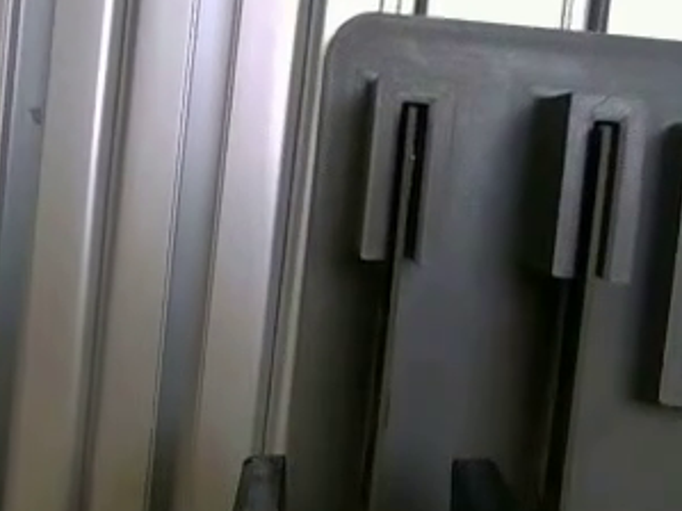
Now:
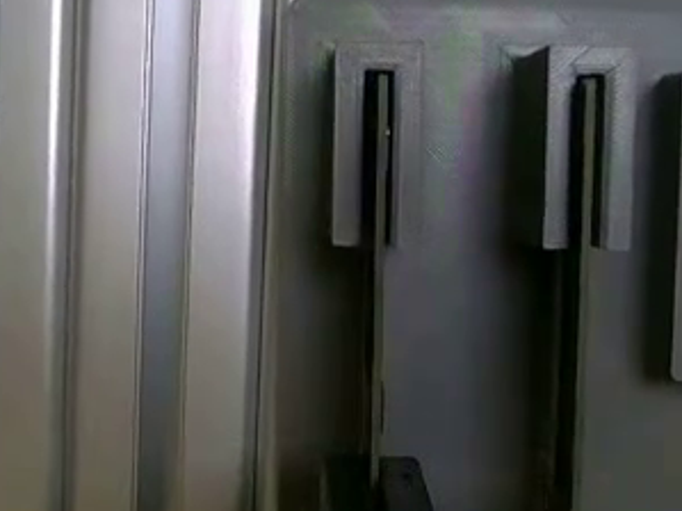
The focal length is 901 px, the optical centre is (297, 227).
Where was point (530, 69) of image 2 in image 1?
[551, 110]
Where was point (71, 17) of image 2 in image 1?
[120, 34]
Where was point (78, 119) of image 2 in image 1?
[120, 129]
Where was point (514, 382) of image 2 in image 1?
[511, 399]
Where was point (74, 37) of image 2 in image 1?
[121, 53]
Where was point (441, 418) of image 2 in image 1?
[441, 429]
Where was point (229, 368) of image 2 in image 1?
[245, 370]
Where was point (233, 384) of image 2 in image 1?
[249, 385]
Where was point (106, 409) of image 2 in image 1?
[128, 401]
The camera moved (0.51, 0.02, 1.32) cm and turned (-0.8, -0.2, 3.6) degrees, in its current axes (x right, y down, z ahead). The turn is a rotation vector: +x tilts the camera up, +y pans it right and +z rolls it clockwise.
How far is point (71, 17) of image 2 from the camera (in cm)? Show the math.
Match in image 1: (120, 34)
Lens distortion: small
Corrected for the turn = (120, 34) rotated by (0.8, 0.2, -3.6) degrees = (111, 32)
Parallax in x = 111 - 71 = 40 px
Pixels from centre = 111 - 297 = -186 px
Depth = (focal length * move right - pixels from centre * move ahead) / parallax = (901 * 0.51 - (-186) * 1.32) / 40 = (459.51 - (-245.52)) / 40 = 705.03 / 40 = 17.6 cm
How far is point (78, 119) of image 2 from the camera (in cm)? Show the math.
Match in image 1: (120, 129)
Lens distortion: small
Corrected for the turn = (120, 129) rotated by (0.8, 0.2, -3.6) degrees = (117, 128)
Parallax in x = 117 - 78 = 39 px
Pixels from centre = 117 - 297 = -180 px
Depth = (focal length * move right - pixels from centre * move ahead) / parallax = (901 * 0.51 - (-180) * 1.32) / 39 = (459.51 - (-237.6)) / 39 = 697.11 / 39 = 17.9 cm
